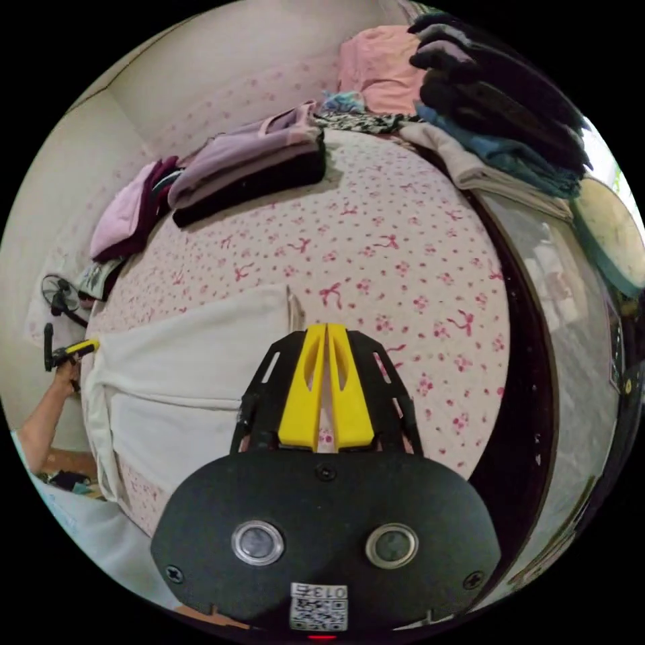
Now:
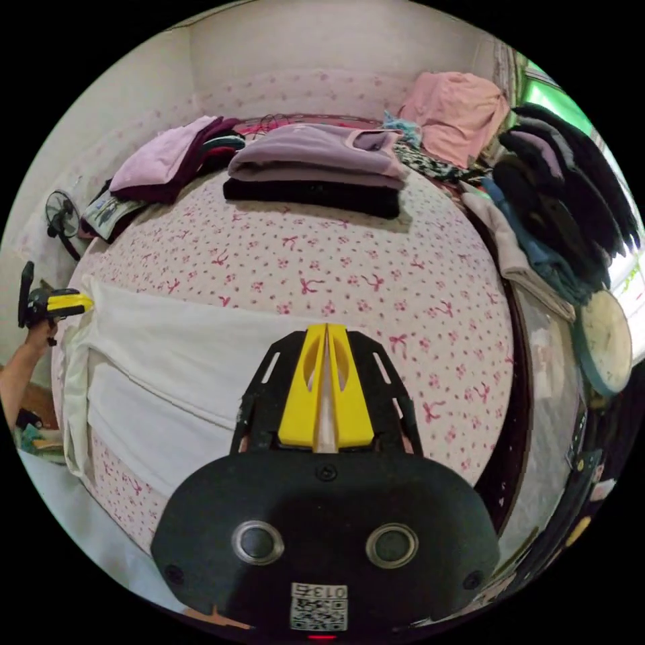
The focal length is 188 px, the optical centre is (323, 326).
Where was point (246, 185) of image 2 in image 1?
[189, 209]
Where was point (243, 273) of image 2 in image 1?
[194, 283]
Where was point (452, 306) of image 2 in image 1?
[397, 236]
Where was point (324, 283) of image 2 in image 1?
[254, 265]
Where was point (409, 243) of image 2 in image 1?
[339, 195]
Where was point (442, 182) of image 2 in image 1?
[389, 133]
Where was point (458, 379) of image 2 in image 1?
[419, 313]
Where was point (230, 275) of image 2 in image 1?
[186, 288]
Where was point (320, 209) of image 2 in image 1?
[251, 203]
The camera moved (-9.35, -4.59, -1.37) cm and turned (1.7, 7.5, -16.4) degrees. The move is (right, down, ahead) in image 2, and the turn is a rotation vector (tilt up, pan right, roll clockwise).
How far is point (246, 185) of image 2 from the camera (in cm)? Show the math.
Match in image 1: (189, 209)
Lens distortion: too large to triangulate
Depth by eye ≈ 27.3 cm
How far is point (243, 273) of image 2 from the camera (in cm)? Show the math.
Match in image 1: (194, 283)
Lens distortion: too large to triangulate
Depth by eye ≈ 23.4 cm
